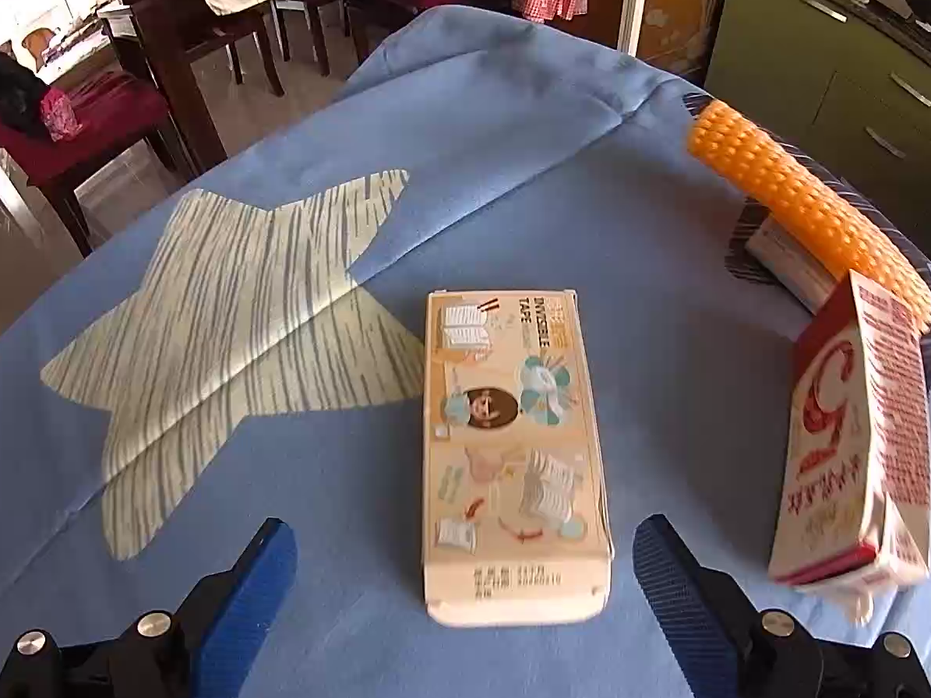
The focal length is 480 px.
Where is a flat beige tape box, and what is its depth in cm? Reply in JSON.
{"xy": [513, 451], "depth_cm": 14.8}
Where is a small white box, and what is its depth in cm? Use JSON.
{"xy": [783, 257], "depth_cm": 18.1}
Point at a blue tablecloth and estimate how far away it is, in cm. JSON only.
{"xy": [541, 215], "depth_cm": 21.6}
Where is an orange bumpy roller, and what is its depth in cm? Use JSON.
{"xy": [806, 206], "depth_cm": 15.0}
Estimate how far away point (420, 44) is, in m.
0.327
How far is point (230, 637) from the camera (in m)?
0.074
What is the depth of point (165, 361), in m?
0.191
